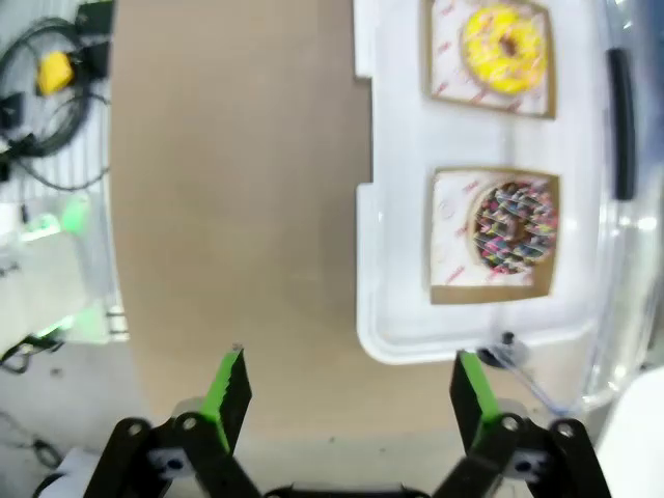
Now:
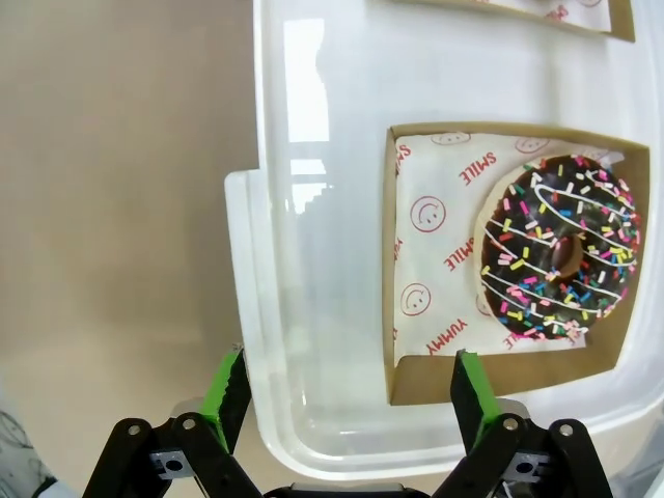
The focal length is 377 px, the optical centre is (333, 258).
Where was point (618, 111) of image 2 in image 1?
[547, 156]
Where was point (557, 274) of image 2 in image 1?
[509, 238]
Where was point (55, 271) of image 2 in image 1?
[217, 237]
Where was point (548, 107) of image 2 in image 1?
[507, 157]
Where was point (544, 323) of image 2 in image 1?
[503, 262]
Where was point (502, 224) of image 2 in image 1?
[482, 214]
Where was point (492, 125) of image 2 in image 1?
[479, 166]
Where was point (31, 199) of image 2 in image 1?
[203, 189]
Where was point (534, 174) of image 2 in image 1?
[496, 191]
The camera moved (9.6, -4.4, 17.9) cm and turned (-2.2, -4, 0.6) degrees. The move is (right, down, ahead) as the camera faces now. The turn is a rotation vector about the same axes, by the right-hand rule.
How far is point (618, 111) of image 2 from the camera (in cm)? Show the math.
In image 1: (547, 156)
Lens distortion: too large to triangulate
Depth ≈ 16.5 cm
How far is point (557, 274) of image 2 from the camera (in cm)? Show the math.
In image 1: (509, 238)
Lens distortion: too large to triangulate
Depth ≈ 16.2 cm
